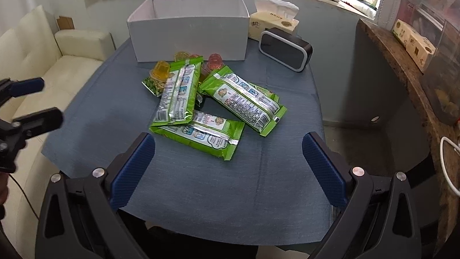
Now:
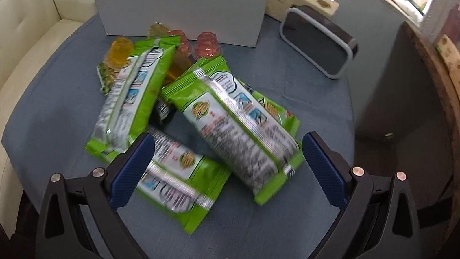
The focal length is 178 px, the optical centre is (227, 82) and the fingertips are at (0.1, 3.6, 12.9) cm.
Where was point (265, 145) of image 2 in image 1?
[260, 105]
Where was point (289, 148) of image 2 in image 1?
[273, 106]
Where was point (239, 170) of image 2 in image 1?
[248, 119]
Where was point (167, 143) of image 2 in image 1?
[205, 114]
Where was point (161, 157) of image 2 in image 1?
[204, 122]
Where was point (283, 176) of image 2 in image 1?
[273, 122]
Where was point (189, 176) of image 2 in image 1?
[222, 128]
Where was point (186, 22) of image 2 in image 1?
[198, 48]
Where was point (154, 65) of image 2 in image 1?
[192, 73]
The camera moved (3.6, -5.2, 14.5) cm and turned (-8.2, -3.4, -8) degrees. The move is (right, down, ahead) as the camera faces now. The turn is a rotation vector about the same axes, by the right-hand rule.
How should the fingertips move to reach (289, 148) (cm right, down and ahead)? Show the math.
Same point in image 1: (273, 106)
Lens distortion: too large to triangulate
Depth by eye ≈ 15.5 cm
Right of the camera ≈ 6.0 cm
Down from the camera ≈ 6.3 cm
Offset = (right, down, depth) - fingertips = (6.0, 6.3, 15.5) - (0.1, 3.6, 12.9) = (5.9, 2.7, 2.6) cm
Between the fingers? no
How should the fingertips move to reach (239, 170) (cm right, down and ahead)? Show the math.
Same point in image 1: (248, 119)
Lens distortion: too large to triangulate
Depth by eye ≈ 14.2 cm
Right of the camera ≈ 1.1 cm
Down from the camera ≈ 7.7 cm
Offset = (right, down, depth) - fingertips = (1.1, 7.7, 14.2) - (0.1, 3.6, 12.9) = (1.0, 4.1, 1.3) cm
Between the fingers? no
